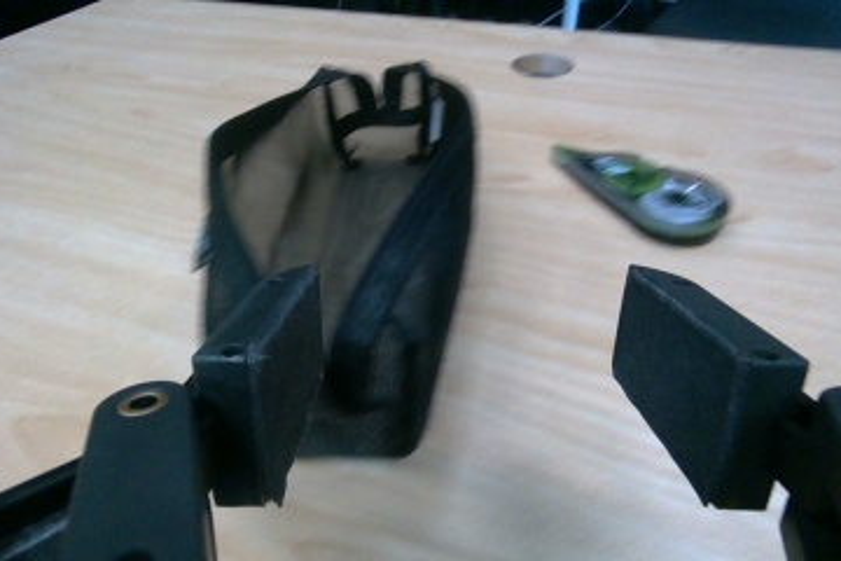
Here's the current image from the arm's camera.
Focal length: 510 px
(1) After the wrist spins the camera half a turn around its viewing axis, where would the correction tape roller located at (641, 192) be relative to the pouch located at (335, 234): left or right?
Solution: left
(2) Along the camera's left-right direction, which way would the correction tape roller located at (641, 192) have to move to get closer to the pouch located at (335, 234): right or left?
Solution: left
